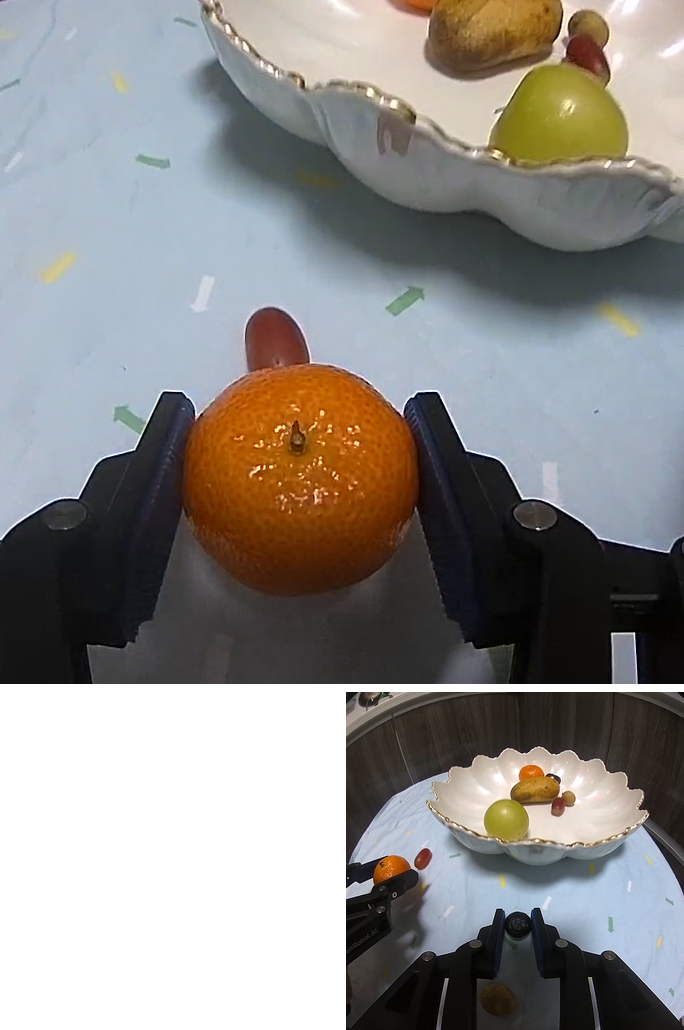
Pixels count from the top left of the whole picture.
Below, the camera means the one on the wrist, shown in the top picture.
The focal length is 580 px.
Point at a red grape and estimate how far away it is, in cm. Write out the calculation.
Position in the image: (275, 340)
Edge pixels: (244, 342), (302, 333)
Span in pixels = √((302 − 244)² + (342 − 333)²) = 59 px
Physical span ≈ 1.6 cm
Depth = focal length × physical span / span in pixels = 580 × 1.6 / 59 = 15.7 cm
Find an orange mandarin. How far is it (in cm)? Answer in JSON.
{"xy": [302, 481], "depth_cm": 9.0}
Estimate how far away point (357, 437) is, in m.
0.096
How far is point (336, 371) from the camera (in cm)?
11.0
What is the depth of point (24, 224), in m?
0.205
